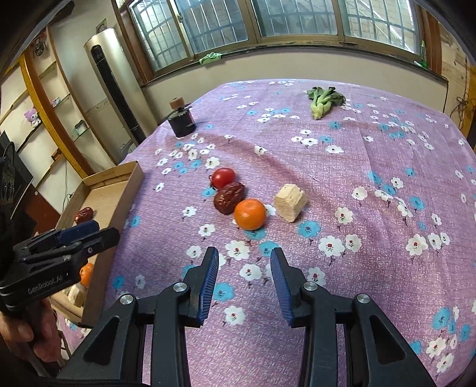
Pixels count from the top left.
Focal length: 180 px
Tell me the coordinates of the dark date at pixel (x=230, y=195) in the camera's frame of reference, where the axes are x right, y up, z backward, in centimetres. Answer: (-1.4, 1.1, -21.2)
